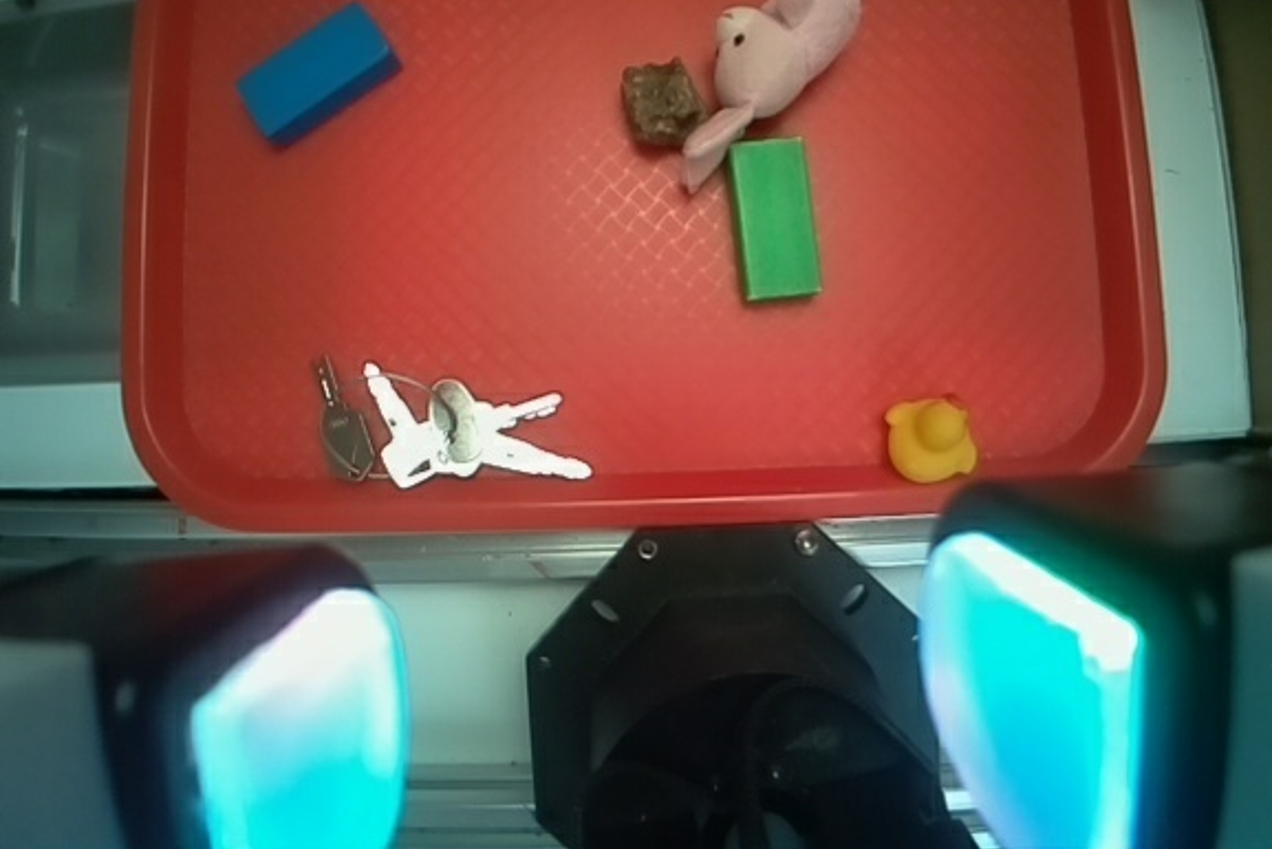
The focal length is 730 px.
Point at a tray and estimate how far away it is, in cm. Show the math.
Location: (508, 278)
Endpoints: (130, 167), (1144, 154)
Size in pixels = √((1144 - 130)² + (167 - 154)²) = 1014 px
Actual size ≈ 40.7 cm
Distance from the camera = focal length · actual size / size in pixels = 730 · 40.7 / 1014 = 29.3 cm
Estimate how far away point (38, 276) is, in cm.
29.6
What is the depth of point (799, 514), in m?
0.27
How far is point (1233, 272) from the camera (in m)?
0.30
